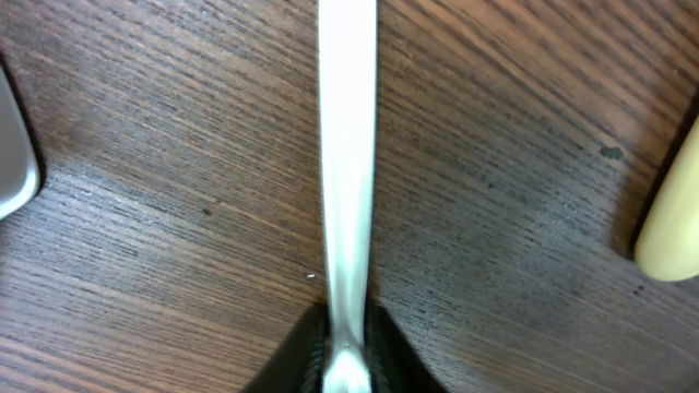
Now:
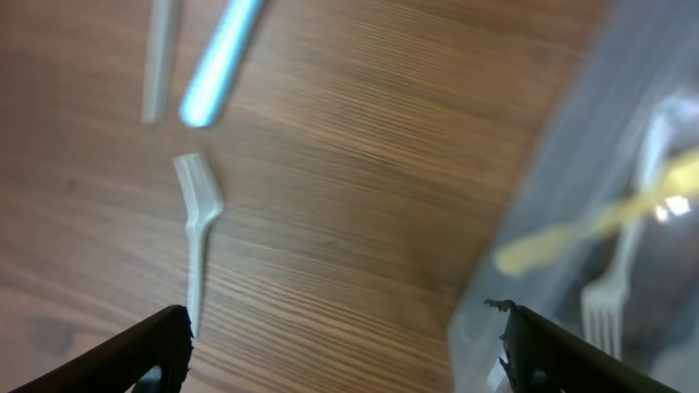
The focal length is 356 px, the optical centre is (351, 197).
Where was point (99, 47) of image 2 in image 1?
out of view
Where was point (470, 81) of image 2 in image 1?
out of view
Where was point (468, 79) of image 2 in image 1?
out of view
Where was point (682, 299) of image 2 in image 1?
out of view
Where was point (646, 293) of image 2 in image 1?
out of view
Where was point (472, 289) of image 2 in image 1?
out of view
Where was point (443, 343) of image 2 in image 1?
out of view
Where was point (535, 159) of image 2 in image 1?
out of view
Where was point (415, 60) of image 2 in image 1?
out of view
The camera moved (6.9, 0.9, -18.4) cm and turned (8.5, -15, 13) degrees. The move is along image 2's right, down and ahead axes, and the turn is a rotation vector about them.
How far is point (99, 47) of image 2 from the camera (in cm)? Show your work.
In image 1: out of view, so can't triangulate
Depth by eye ≈ 25.9 cm
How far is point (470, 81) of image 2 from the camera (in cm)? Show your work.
In image 1: out of view, so can't triangulate
Depth by eye ≈ 23.5 cm
